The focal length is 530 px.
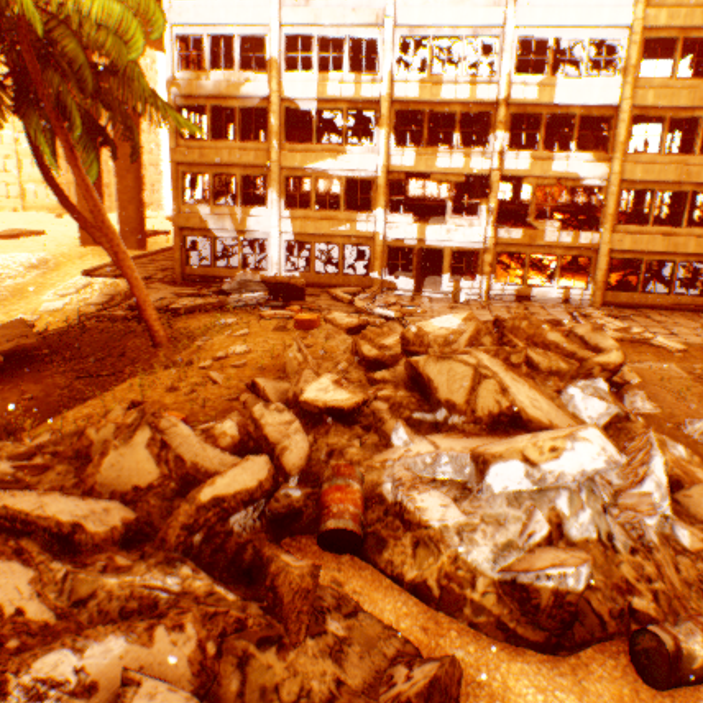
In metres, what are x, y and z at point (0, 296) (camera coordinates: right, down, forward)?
(-17.24, -2.84, 25.98)

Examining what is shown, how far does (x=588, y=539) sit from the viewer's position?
6.62 m

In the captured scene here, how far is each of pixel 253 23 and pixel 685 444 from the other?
889 inches

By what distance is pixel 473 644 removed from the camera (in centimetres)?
567

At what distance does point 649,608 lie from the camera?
620cm

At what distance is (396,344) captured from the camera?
1247 centimetres

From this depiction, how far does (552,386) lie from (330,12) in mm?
19227

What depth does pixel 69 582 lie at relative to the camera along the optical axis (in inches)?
191

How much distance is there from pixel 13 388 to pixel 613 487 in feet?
51.7

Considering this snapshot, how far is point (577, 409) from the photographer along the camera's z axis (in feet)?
34.0

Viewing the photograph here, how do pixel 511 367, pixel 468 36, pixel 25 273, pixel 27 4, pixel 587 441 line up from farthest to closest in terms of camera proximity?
pixel 25 273, pixel 468 36, pixel 27 4, pixel 511 367, pixel 587 441

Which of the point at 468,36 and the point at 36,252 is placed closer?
the point at 468,36

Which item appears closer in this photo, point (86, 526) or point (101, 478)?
point (86, 526)

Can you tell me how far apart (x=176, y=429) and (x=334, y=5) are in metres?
21.4

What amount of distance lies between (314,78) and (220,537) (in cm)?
2175

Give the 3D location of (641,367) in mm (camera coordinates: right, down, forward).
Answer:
(8517, 384, 15397)

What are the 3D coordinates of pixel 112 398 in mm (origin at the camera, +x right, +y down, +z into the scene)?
(-4806, 884, 10802)

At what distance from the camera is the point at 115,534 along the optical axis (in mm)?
5711

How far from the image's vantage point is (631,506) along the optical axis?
25.8 ft

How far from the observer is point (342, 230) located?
24256 millimetres

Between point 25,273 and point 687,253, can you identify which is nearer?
point 687,253

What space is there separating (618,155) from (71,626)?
2424 cm

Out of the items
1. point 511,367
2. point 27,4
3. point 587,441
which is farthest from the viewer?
point 27,4
